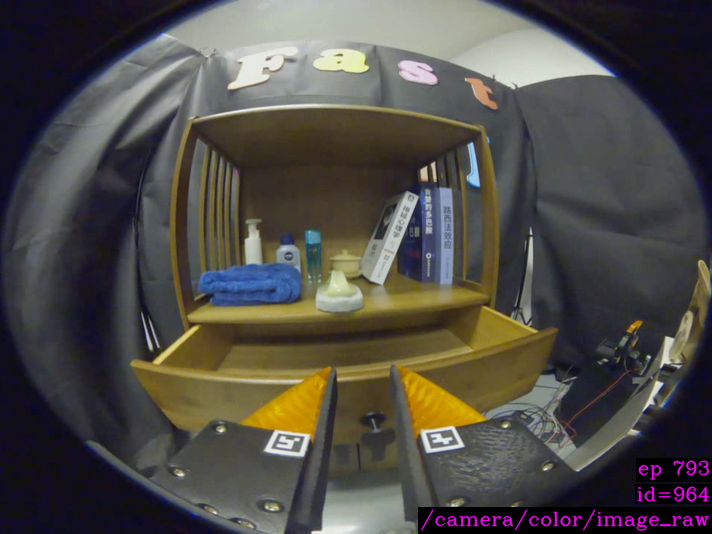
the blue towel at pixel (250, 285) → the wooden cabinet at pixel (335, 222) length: 15.1 inches
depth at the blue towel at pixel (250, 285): 14.7 inches
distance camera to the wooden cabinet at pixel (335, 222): 27.3 inches
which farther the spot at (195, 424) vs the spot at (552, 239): the spot at (552, 239)
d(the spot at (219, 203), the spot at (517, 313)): 52.7 inches
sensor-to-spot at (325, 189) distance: 26.5 inches
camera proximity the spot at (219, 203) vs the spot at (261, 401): the spot at (261, 401)
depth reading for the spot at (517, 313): 40.5 inches
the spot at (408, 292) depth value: 18.4 inches
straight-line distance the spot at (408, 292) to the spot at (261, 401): 14.0 inches
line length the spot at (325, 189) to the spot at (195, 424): 27.2 inches
